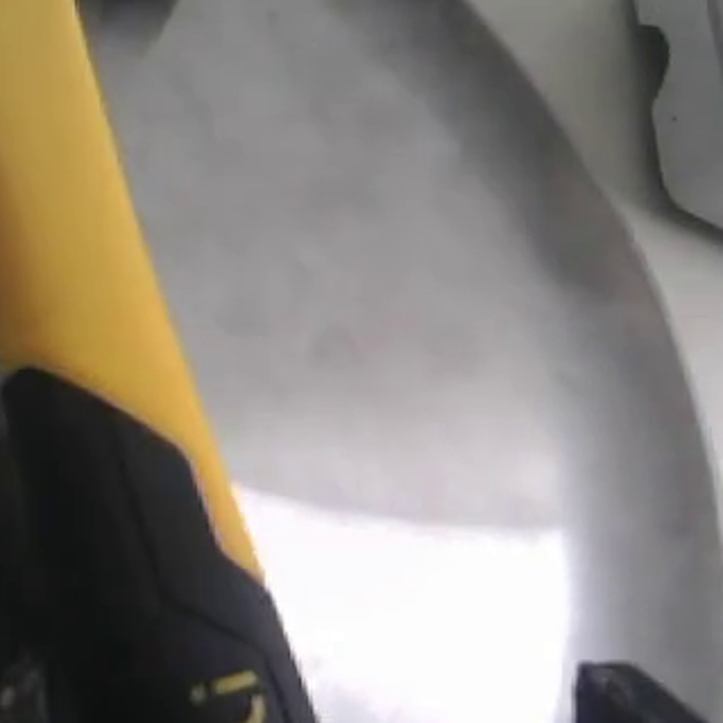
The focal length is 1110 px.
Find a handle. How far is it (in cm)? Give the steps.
Pixel: (71, 293)
Edge pixels: (39, 539), (226, 475)
Size in pixels = sqrt((226 - 39)**2 + (539 - 475)**2) = 198 px
True size ~ 2.5 cm
Depth = focal length * true size / size in pixels = 1110 * 2.5 / 198 = 14.0 cm
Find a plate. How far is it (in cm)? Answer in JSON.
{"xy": [468, 386], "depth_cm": 20.9}
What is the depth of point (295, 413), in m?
0.187
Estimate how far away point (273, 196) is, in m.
0.201
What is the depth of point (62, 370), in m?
0.140
